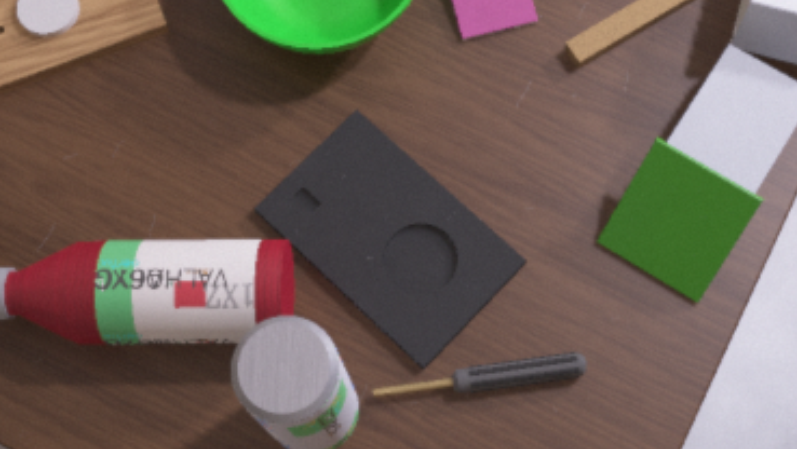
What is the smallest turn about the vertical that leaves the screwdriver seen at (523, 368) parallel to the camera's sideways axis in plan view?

Around 7°

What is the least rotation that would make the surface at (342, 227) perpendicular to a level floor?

Around 90°

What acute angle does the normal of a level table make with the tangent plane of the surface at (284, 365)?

Around 90°

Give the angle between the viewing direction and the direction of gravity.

Around 17°

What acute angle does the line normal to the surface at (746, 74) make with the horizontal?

Around 90°

